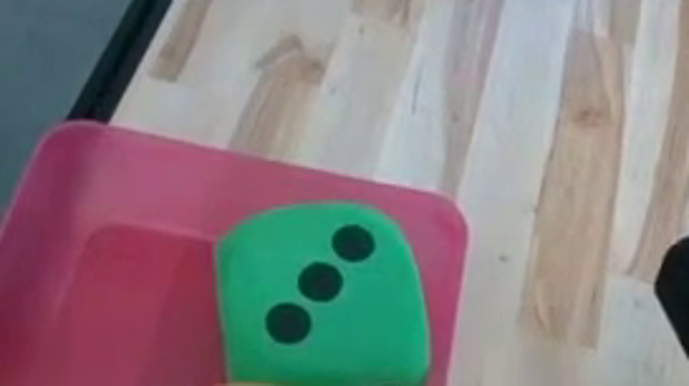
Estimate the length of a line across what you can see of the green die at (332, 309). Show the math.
Physical size ≈ 7.7 cm
Endpoints: (220, 309), (425, 309)
Size in the image = 425 - 220 = 205 px
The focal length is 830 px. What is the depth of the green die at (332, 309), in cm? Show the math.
Depth = focal length × physical size / size in the image = 830 × 7.7 / 205 = 31.2 cm
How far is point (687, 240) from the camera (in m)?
0.256
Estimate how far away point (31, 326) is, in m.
0.357
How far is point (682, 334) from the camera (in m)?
0.251
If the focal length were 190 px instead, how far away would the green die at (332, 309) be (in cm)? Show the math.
Depth = focal length × physical size / size in the image = 190 × 7.7 / 205 = 7.1 cm
